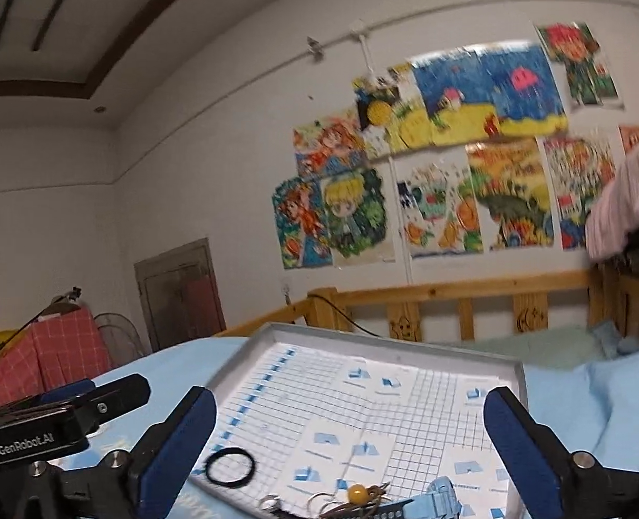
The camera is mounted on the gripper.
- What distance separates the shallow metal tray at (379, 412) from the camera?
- 32.0 centimetres
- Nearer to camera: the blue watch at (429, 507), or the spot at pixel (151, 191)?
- the blue watch at (429, 507)
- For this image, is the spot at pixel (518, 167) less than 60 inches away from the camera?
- yes
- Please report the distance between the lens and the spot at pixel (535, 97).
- 82.8 centimetres
